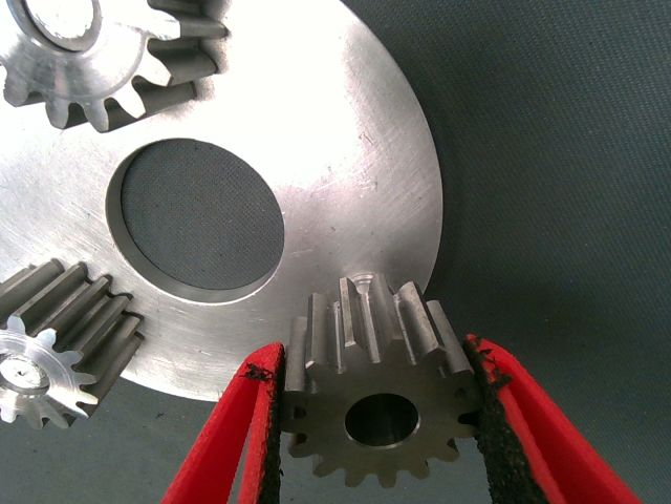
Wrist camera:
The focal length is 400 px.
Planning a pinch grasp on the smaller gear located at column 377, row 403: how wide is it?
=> About 3.8 centimeters across.
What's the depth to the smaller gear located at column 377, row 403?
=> It's about 9.2 centimeters away.
